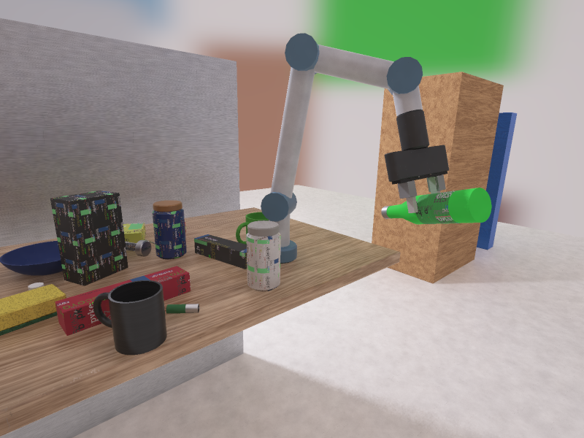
| depth to the box at (222,250) | 0.734 m |
| foreground pick, the bolt at (139,247) vs point (277,239) | point (277,239) |
| Distance (the bowl at (34,258), the battery at (182,308)) | 0.435 m |
| sensor-to-battery at (182,308) distance | 0.522 m |
| viewer distance to point (241,247) | 0.729 m |
